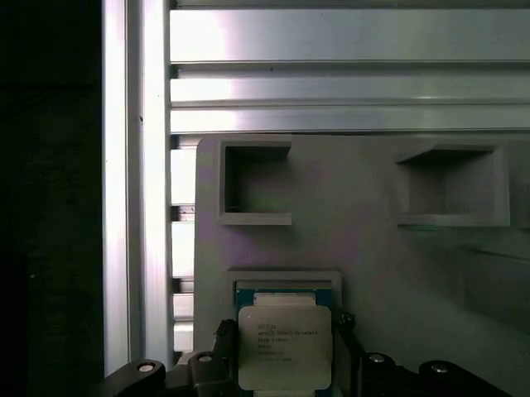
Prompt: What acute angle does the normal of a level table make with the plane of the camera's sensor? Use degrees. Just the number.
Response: 87

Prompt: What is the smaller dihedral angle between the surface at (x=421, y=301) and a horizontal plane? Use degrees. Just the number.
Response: 1

